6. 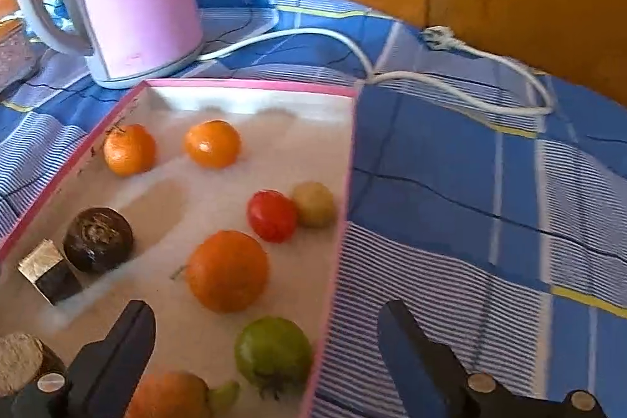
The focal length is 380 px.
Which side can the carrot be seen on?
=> left
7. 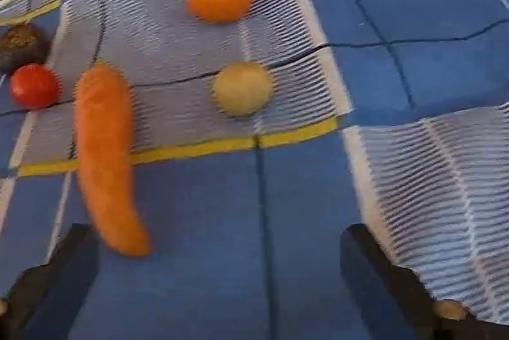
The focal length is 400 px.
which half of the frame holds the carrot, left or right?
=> left
